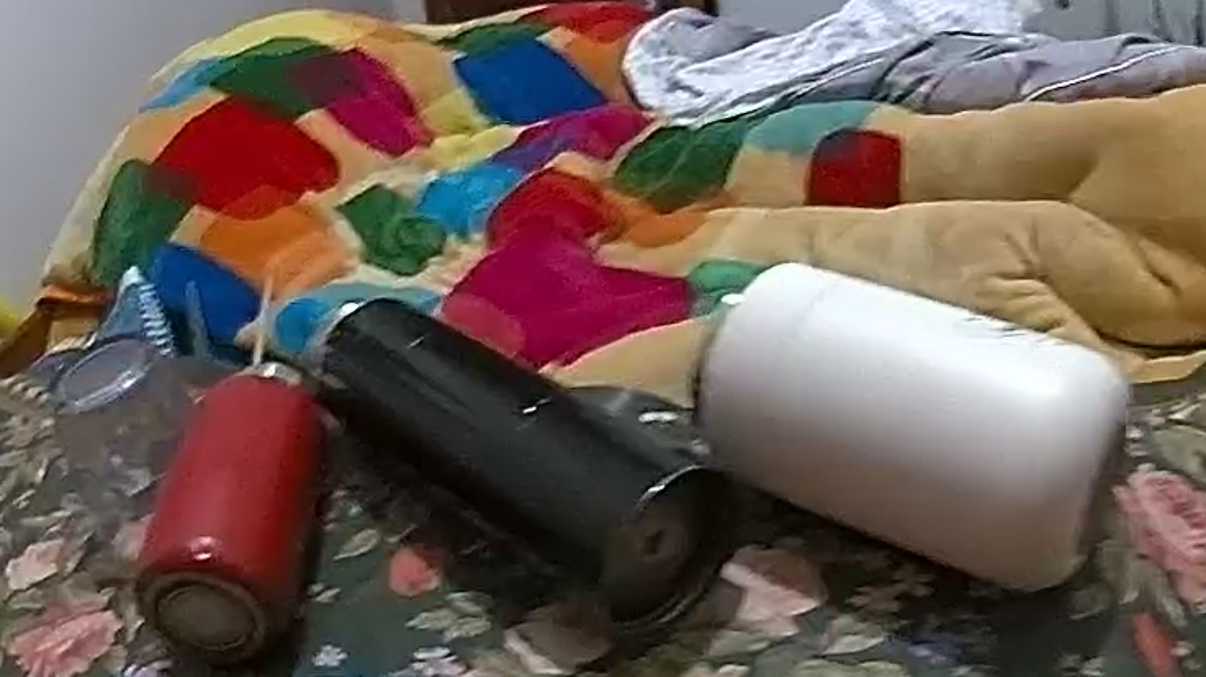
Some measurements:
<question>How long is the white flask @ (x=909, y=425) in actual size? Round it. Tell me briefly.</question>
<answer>About 14 centimetres.</answer>
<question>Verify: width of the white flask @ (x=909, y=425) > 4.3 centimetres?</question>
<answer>Yes</answer>
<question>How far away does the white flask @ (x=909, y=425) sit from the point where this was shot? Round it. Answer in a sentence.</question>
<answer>It's about 31 centimetres away.</answer>
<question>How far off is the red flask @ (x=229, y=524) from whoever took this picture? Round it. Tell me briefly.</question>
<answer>About 32 centimetres from the camera.</answer>
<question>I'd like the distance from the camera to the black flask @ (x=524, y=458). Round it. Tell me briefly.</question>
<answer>Looks like 32 centimetres.</answer>
